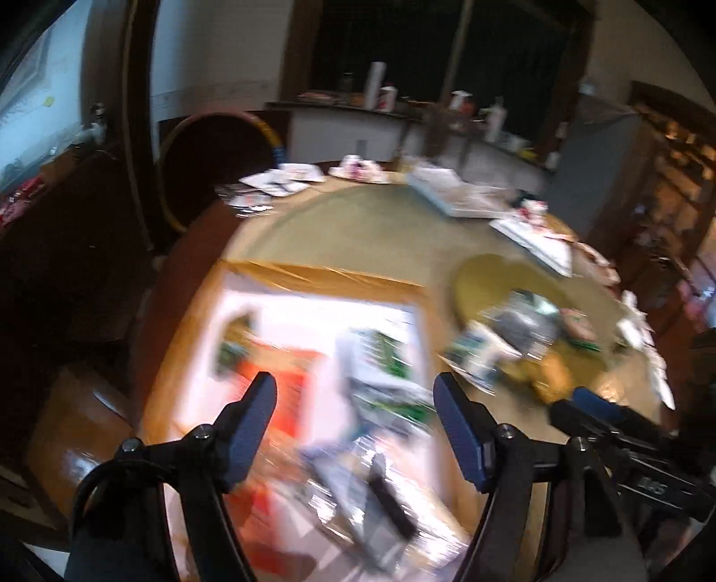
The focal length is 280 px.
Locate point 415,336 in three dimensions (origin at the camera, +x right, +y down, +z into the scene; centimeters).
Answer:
(6.7, 3.6, 29.7)

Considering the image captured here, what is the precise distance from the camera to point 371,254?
1.477 feet

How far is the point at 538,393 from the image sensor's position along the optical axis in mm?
266

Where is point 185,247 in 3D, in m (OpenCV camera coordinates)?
(-0.285, -0.094, 0.393)

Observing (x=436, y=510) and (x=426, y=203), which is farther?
(x=426, y=203)

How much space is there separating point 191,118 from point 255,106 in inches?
14.33

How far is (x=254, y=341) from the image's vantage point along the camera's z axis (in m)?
0.230

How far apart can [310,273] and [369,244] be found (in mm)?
203

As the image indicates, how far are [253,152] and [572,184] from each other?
1.961m

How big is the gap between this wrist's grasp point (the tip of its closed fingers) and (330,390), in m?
0.118

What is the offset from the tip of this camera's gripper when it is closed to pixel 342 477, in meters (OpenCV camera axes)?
(-0.008, 0.077, 0.022)

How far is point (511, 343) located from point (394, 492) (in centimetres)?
25.1

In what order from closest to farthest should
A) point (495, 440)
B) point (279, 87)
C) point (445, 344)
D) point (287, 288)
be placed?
point (495, 440) → point (287, 288) → point (445, 344) → point (279, 87)

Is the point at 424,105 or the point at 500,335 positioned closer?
the point at 500,335

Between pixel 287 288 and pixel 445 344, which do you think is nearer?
pixel 287 288

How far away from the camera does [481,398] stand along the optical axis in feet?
0.973

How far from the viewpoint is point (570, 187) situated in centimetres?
127.3

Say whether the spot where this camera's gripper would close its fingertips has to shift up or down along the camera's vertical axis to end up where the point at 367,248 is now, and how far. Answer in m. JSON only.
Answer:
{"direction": "up", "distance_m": 0.129}

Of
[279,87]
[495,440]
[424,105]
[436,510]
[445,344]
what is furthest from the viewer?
[424,105]

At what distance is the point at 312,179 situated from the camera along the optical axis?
63.9cm

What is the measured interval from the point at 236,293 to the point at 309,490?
0.725ft

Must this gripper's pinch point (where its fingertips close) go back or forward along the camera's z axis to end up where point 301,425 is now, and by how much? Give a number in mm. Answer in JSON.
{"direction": "forward", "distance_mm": 49}

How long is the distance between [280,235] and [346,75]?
4.178ft

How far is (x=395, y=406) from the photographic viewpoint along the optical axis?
0.210 m

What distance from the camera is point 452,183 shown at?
0.568 metres

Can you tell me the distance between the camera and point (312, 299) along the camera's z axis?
309mm

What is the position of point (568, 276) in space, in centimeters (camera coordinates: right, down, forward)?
(56.3, -7.2, 56.4)
